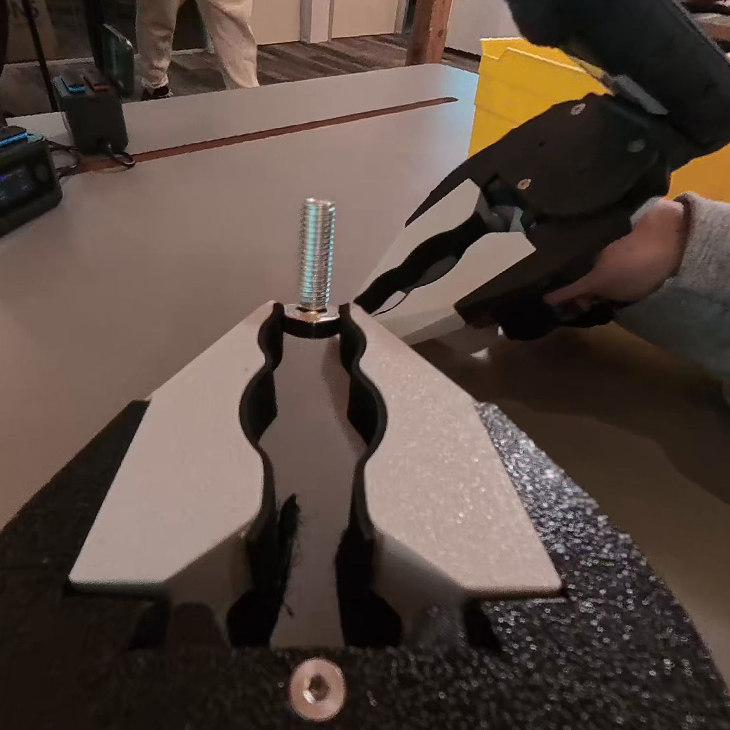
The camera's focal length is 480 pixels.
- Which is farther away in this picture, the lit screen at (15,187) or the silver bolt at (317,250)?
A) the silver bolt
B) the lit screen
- B
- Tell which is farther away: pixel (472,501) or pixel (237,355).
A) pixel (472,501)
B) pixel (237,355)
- B
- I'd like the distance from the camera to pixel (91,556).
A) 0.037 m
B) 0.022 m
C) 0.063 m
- C
